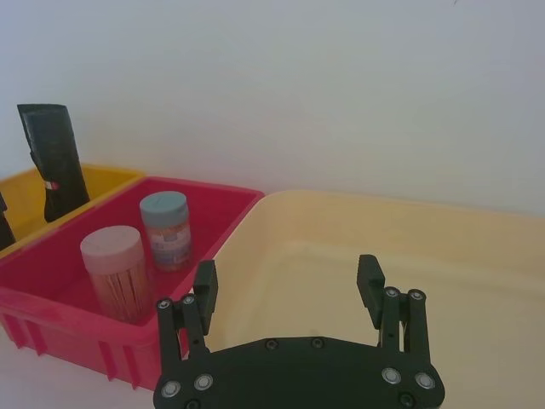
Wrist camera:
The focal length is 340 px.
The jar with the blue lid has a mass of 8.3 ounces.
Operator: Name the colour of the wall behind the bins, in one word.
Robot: White
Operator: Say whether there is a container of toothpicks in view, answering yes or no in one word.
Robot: Yes
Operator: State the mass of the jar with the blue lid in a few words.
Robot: 8.3 ounces
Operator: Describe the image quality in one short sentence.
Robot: The image is slightly soft and hazy, with dim, uneven lighting.
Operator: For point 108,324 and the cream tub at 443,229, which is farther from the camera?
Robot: The cream tub at 443,229
